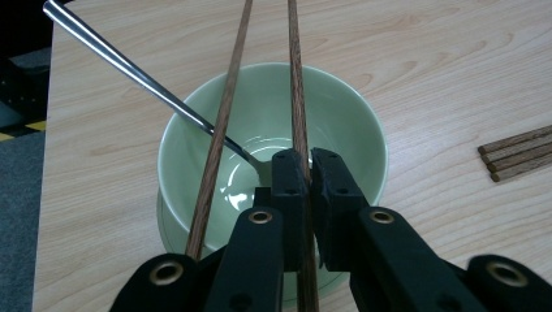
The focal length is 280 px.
For my depth test, please say which of the surface at (x=82, y=66) and the surface at (x=248, y=159) is the farther object. The surface at (x=82, y=66) is further away.
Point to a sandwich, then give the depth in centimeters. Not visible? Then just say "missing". missing
Locate a metal spoon with one point. Not visible? Then just say "missing". (x=149, y=85)
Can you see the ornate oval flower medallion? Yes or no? No
